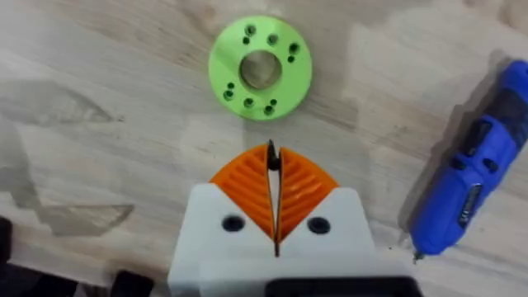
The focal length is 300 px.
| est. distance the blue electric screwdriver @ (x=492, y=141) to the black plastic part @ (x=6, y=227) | 51.3 centimetres. |
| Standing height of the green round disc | 2.1 centimetres. |
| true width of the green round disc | 8.6 centimetres. |
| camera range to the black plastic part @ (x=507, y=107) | 26.0 centimetres. |
